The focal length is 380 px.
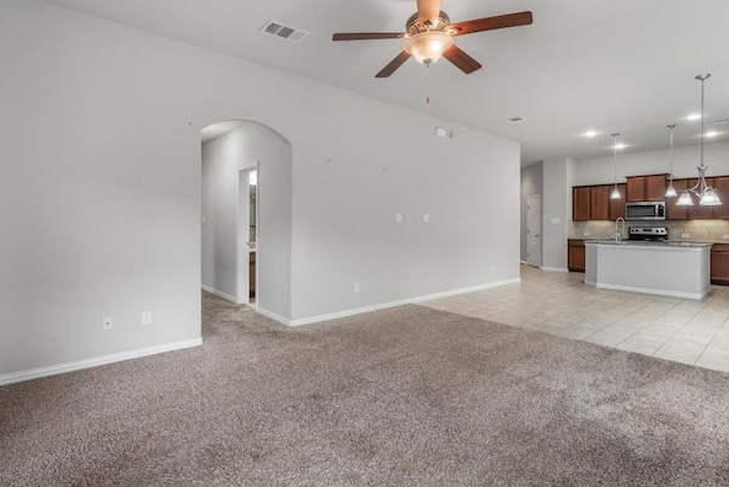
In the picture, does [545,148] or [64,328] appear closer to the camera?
[64,328]

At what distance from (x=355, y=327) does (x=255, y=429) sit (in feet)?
7.56

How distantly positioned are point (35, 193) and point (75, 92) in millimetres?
920

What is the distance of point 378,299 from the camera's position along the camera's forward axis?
5.51 meters

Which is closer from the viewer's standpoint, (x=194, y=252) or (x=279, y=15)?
(x=279, y=15)

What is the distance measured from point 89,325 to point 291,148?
2.73 meters

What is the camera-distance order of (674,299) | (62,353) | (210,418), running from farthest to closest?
(674,299), (62,353), (210,418)

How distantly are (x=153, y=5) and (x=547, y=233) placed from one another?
10144 mm

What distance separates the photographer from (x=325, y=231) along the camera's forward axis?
489cm

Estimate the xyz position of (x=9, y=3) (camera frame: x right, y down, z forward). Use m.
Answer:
(-2.77, -1.88, 2.90)

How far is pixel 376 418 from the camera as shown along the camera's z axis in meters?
2.45

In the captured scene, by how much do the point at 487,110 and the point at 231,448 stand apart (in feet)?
18.6

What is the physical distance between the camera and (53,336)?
3110mm

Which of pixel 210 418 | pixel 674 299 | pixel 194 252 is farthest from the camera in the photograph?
pixel 674 299

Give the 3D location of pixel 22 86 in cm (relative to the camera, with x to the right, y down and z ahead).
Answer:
(-272, -125, 296)

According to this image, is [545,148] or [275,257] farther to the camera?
[545,148]

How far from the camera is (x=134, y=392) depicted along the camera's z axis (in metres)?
2.79

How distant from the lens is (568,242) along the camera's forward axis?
9.97 metres

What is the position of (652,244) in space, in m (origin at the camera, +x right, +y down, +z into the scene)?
(5.31, 0.01, 7.04)

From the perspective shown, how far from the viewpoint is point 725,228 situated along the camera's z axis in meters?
8.15

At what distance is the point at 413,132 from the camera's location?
597 cm

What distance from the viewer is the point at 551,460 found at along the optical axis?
203 centimetres

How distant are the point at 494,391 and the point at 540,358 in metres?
0.96
